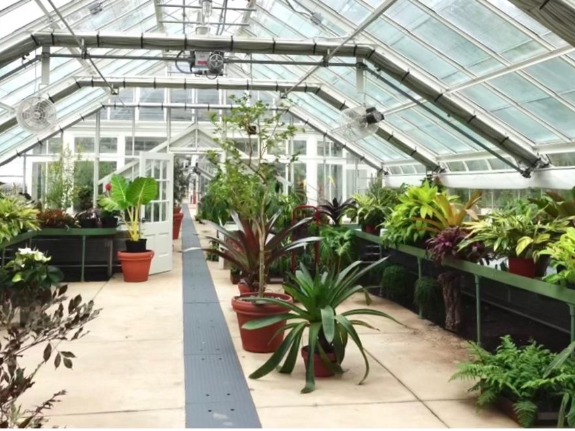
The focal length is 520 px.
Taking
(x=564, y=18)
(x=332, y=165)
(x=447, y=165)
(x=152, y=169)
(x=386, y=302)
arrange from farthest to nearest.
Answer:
(x=332, y=165), (x=447, y=165), (x=152, y=169), (x=386, y=302), (x=564, y=18)

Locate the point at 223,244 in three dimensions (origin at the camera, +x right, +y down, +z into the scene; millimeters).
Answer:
(-584, 266, 4783)

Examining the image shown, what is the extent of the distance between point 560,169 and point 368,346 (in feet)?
17.6

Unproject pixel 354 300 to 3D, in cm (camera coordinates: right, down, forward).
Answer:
(85, 108, 664)

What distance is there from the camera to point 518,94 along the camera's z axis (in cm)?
731

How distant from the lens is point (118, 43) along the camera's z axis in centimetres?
745

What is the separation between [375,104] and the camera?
10816 mm

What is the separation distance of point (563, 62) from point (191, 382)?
17.7 feet

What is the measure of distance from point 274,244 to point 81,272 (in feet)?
14.3

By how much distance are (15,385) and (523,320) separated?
13.1ft

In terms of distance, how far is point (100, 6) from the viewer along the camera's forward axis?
7459mm

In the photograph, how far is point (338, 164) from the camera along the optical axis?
14310mm

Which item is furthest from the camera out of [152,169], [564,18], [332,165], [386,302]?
[332,165]

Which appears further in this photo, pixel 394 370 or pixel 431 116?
pixel 431 116

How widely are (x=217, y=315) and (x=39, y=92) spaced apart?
364cm

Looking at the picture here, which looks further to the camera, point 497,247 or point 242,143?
point 242,143

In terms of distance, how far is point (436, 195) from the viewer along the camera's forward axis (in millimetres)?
5014

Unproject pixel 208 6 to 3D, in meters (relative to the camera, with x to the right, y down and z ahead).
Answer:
(-1.19, -3.15, 7.93)

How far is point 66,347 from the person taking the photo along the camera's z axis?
14.6 ft

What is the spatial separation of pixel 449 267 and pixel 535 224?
1179 mm

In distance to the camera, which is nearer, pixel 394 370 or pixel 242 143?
pixel 394 370

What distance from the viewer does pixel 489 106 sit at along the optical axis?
814 centimetres

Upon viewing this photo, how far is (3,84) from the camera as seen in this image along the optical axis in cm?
878
